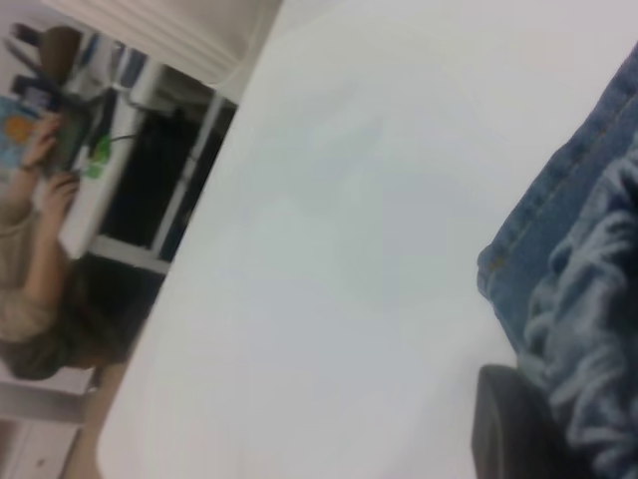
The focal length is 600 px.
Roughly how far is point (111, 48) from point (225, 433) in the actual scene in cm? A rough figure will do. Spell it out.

One hundred twenty-four centimetres

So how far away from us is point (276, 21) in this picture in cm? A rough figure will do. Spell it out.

Sixty-three centimetres

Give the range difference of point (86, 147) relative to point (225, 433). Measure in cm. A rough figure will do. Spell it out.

One hundred one centimetres

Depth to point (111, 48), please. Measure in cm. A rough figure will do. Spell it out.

One hundred forty-seven centimetres

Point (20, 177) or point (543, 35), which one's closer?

Point (543, 35)

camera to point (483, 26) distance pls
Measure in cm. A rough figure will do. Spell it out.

Thirty-nine centimetres

